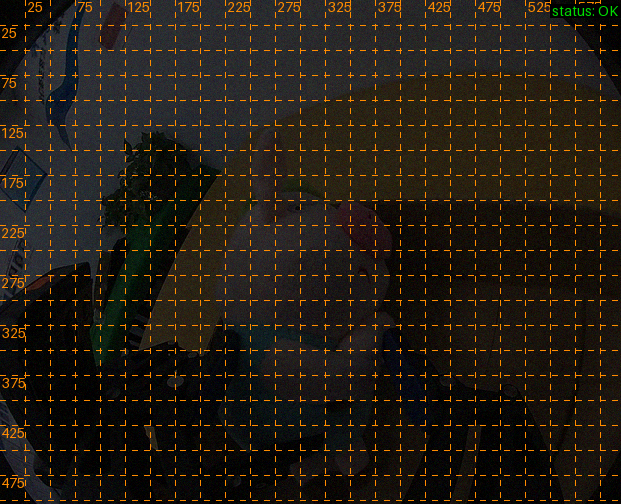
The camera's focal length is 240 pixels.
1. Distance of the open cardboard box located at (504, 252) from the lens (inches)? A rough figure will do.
4
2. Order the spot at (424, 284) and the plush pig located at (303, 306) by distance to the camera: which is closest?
plush pig located at (303, 306)
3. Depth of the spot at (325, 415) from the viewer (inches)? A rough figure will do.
3
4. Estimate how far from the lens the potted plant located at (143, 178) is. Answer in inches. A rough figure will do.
28
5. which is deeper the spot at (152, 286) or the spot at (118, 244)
spot at (118, 244)
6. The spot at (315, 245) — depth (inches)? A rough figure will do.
4
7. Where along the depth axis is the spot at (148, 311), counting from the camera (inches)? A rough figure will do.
32
